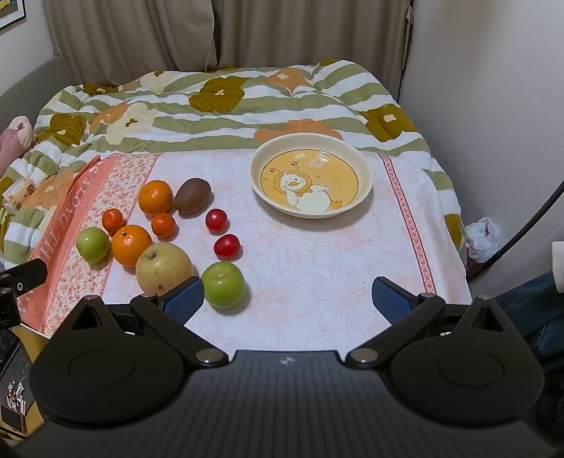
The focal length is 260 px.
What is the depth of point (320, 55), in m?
1.262
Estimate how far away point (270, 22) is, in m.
1.102
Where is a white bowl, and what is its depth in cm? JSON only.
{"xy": [290, 142], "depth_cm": 47.8}
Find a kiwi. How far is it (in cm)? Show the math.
Location: (192, 196)
Edges: (178, 210), (207, 181)
Size in pixels = sqrt((207 - 178)**2 + (210 - 181)**2) = 41 px
Actual size ~ 6.3 cm
Distance = focal length * actual size / size in pixels = 260 * 6.3 / 41 = 40.0 cm
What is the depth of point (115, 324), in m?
0.063
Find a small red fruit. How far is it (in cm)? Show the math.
Location: (228, 245)
Edges: (215, 253), (239, 241)
Size in pixels = sqrt((239 - 215)**2 + (253 - 241)**2) = 27 px
Actual size ~ 3.6 cm
Distance = focal length * actual size / size in pixels = 260 * 3.6 / 27 = 34.7 cm
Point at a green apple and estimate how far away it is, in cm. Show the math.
Location: (222, 279)
Edges: (219, 261), (228, 307)
Size in pixels = sqrt((228 - 219)**2 + (307 - 261)**2) = 47 px
Actual size ~ 5.4 cm
Distance = focal length * actual size / size in pixels = 260 * 5.4 / 47 = 29.9 cm
